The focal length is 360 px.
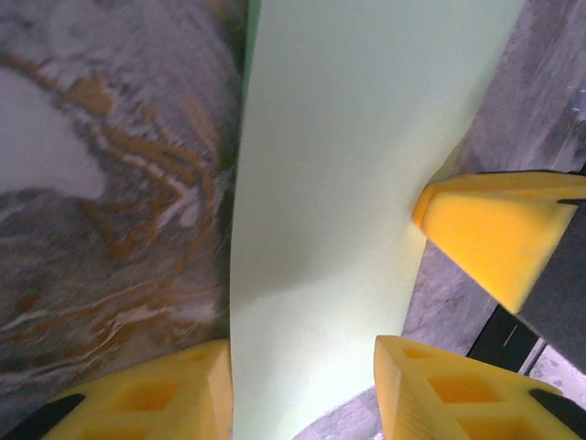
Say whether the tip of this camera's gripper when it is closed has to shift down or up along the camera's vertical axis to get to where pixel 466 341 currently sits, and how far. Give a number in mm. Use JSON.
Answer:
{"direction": "down", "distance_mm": 70}

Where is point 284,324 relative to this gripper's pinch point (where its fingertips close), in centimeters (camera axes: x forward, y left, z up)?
(1.3, 0.5, 0.4)

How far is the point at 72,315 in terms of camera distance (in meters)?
0.06

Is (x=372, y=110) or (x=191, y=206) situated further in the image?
(x=372, y=110)

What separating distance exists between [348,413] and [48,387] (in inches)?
5.97

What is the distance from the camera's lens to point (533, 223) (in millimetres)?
101

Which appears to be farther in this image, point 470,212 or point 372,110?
point 470,212

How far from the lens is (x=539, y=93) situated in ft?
0.56

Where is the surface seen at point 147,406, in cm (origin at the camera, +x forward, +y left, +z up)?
(6.8, 2.9, -3.6)

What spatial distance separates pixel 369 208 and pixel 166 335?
0.07 metres

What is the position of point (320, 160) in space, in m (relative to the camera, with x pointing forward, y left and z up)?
(0.086, -0.005, 0.014)

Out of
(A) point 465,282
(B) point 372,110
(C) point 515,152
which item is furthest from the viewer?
(A) point 465,282

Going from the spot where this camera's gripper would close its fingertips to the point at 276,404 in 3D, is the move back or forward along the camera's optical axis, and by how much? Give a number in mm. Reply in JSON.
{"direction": "forward", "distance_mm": 31}

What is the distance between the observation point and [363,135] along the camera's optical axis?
3.67 inches

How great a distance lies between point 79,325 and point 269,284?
0.144 ft

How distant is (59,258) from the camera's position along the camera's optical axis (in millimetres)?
56

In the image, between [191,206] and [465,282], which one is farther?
[465,282]

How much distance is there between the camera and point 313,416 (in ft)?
0.48

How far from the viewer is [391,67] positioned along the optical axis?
0.09 m

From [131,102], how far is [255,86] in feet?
0.07

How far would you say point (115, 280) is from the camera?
64mm

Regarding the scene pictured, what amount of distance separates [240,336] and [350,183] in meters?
0.05

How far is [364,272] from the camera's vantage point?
12.6 cm

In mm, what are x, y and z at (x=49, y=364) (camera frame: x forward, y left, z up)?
(62, 43, -25)

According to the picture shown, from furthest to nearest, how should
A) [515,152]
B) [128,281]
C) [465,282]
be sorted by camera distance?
[465,282]
[515,152]
[128,281]

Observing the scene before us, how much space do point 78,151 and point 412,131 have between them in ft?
0.29

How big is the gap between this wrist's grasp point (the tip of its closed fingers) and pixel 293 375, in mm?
35
